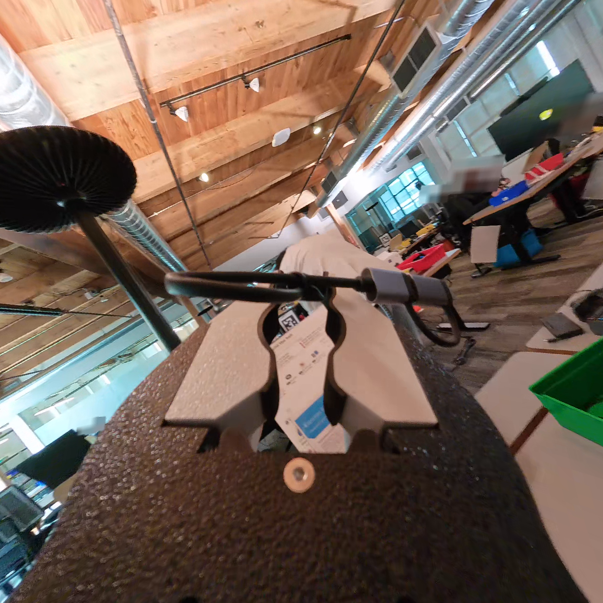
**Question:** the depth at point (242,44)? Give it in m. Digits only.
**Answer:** 1.99

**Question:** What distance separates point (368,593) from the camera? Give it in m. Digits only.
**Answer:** 0.04

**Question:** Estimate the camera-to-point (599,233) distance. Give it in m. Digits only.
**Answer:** 2.59

